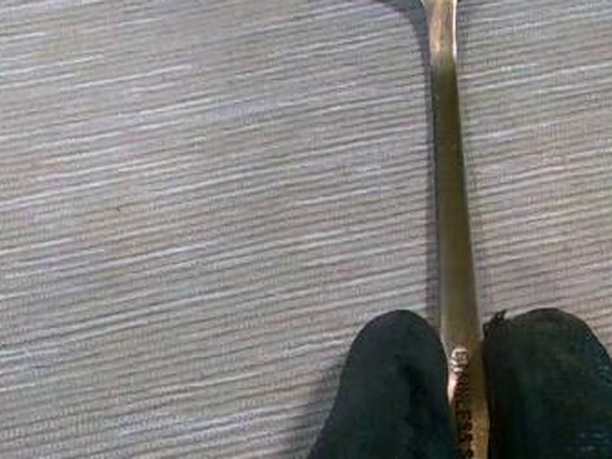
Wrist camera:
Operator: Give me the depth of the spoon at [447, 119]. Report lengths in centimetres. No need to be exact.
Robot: Roughly 12 centimetres.
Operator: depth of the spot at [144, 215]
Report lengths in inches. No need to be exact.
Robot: Roughly 5 inches.
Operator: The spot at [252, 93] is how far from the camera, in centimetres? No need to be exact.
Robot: Roughly 12 centimetres.
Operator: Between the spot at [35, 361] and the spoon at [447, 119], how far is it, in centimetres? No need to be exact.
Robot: Roughly 7 centimetres.
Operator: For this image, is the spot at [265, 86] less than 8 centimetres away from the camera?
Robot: No.
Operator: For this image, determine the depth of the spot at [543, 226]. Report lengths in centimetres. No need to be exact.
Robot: Roughly 11 centimetres.
